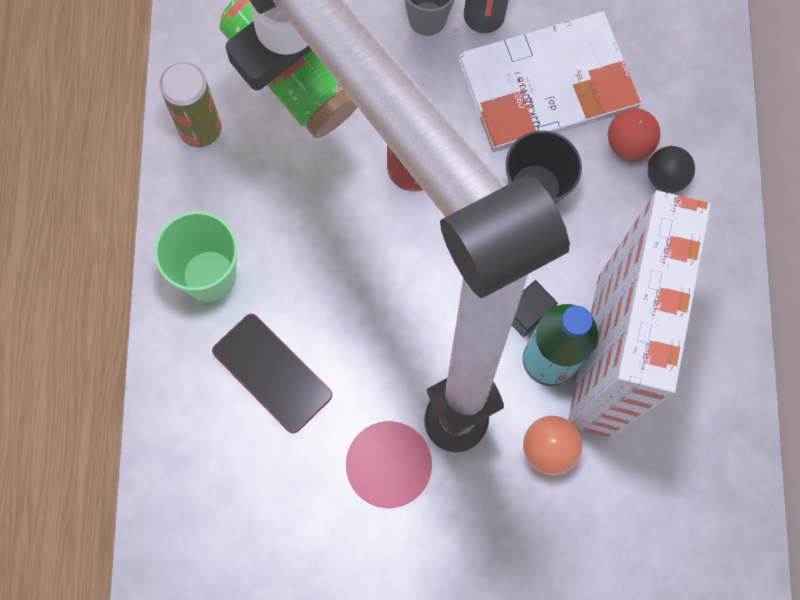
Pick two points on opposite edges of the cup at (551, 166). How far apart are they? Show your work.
Physical size ≈ 8.8 cm
Endpoints: (510, 148), (579, 179)
Size in pixels = √((579 − 510)² + (179 − 148)²) = 76 px
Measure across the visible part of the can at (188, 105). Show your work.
Physical size ≈ 5.0 cm
Endpoints: (170, 112), (211, 97)
Size in pixels = √((211 − 170)² + (112 − 97)²) = 44 px
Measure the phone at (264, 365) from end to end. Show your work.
Physical size ≈ 14.1 cm
Endpoints: (230, 331), (314, 415)
Size in pixels = √((314 − 230)² + (415 − 331)²) = 119 px
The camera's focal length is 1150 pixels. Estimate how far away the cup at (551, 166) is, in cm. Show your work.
Depth = focal length × physical size ÷ size in pixels = 1150 × 8.8 ÷ 76 = 133.2 cm
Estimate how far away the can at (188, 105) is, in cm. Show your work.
Depth = focal length × physical size ÷ size in pixels = 1150 × 5.0 ÷ 44 = 130.7 cm
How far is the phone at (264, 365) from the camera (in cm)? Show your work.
Depth = focal length × physical size ÷ size in pixels = 1150 × 14.1 ÷ 119 = 136.3 cm
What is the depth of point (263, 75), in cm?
106.3
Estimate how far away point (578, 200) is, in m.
1.409
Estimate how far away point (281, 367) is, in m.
1.343
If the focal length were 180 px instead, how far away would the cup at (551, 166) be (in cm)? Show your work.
Depth = focal length × physical size ÷ size in pixels = 180 × 8.8 ÷ 76 = 20.8 cm
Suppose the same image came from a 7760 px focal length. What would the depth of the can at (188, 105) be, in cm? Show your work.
Depth = focal length × physical size ÷ size in pixels = 7760 × 5.0 ÷ 44 = 881.8 cm
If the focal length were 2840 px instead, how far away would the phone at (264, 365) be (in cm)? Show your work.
Depth = focal length × physical size ÷ size in pixels = 2840 × 14.1 ÷ 119 = 336.5 cm
